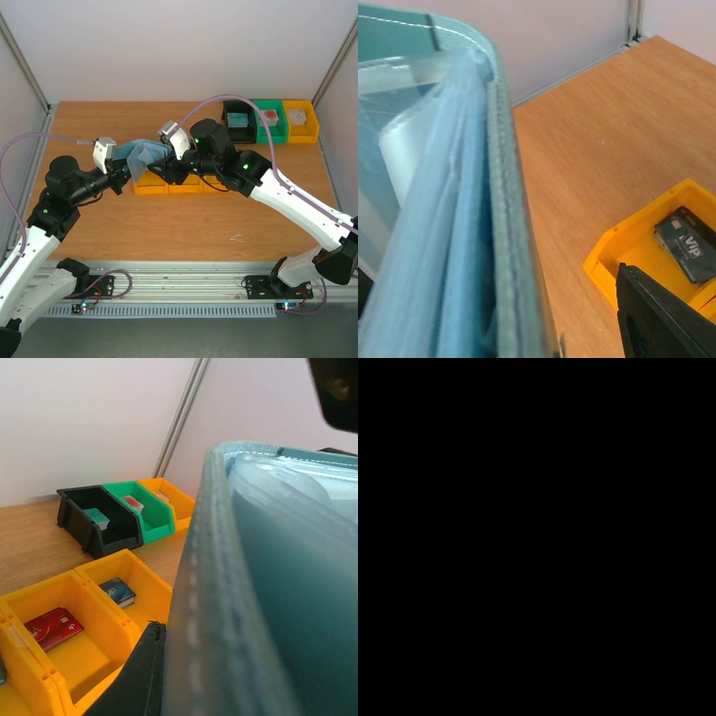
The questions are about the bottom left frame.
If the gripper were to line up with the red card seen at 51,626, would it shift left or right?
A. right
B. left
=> B
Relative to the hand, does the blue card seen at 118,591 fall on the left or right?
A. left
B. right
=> A
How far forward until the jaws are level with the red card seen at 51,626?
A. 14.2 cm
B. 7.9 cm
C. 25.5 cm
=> C
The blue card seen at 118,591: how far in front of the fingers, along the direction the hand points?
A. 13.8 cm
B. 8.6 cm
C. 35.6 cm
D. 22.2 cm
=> C
